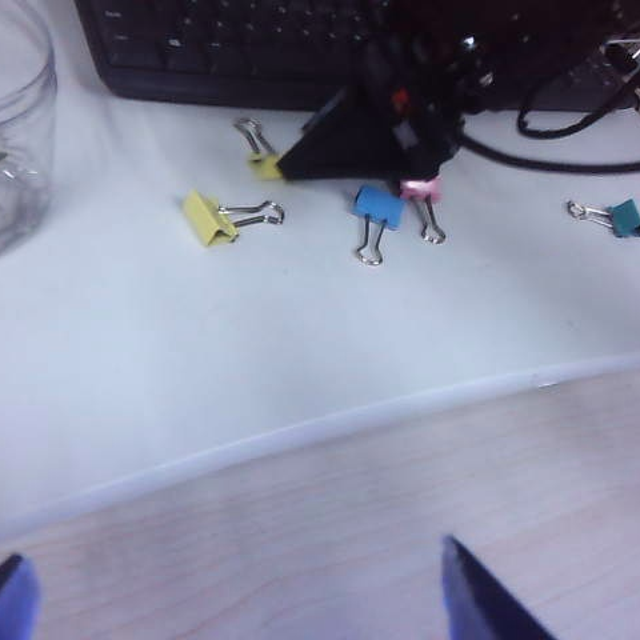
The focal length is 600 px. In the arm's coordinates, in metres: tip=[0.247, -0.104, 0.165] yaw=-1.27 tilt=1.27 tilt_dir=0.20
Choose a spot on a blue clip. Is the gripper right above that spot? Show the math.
Blue clip: at (376, 206)
Spot straight below the gripper: below the image
Gap right in the image ≈ 0.077 m
Gap up in the image ≈ 0.226 m
Image right, in the arm's axes = (cos(yaw), sin(yaw)) = (cos(-1.27), sin(-1.27)) = (0.296, -0.955)
Image up, in the arm's axes = (-sin(yaw), cos(yaw)) = (0.955, 0.296)
Move = gap right × image right + gap up × image up = 0.077 × (0.296, -0.955) + 0.226 × (0.955, 0.296) = (0.239, -0.007) m
Target = tip + move = (0.247, -0.104) + (0.239, -0.007) = (0.486, -0.111) m
Distance to move = √(0.239² + (-0.007)²) = 0.239 m
Lined up (within 0.02 m)? 0.239 ≥ 0.02, so no
